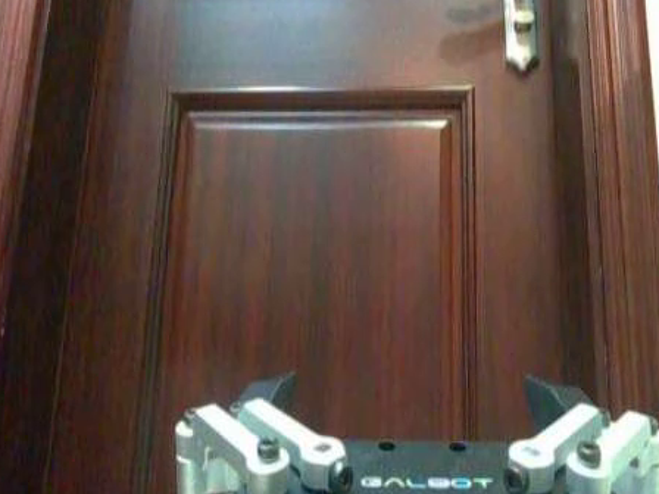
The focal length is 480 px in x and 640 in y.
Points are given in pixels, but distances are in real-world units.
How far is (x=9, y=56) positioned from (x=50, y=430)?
35.9cm

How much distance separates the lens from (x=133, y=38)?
0.755 metres

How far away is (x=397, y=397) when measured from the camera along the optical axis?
616 millimetres

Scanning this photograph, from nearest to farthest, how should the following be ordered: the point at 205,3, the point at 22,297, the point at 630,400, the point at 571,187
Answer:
the point at 630,400 → the point at 571,187 → the point at 22,297 → the point at 205,3

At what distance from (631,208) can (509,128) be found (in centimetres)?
19.2

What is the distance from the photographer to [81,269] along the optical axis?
70.7cm

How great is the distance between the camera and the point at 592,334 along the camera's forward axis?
50.2cm

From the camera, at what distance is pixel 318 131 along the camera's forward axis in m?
0.686

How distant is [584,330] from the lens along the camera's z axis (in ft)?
1.703

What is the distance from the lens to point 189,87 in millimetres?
729

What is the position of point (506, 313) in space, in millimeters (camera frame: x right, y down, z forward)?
(232, 65, 604)

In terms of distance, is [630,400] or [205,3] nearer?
[630,400]

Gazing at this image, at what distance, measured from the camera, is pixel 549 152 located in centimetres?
62.0

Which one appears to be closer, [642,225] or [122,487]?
[642,225]

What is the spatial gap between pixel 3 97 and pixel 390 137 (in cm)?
48.3

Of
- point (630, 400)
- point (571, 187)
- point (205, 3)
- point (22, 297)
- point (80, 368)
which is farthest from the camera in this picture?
point (205, 3)

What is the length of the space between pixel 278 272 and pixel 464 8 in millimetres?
390

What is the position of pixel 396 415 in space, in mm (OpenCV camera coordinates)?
(88, 161, 614)

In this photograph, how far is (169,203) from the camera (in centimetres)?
70.6

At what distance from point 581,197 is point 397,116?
25.9 centimetres

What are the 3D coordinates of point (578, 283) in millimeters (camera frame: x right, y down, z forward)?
(297, 32, 539)

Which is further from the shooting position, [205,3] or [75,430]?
[205,3]

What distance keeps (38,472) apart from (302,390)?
336mm
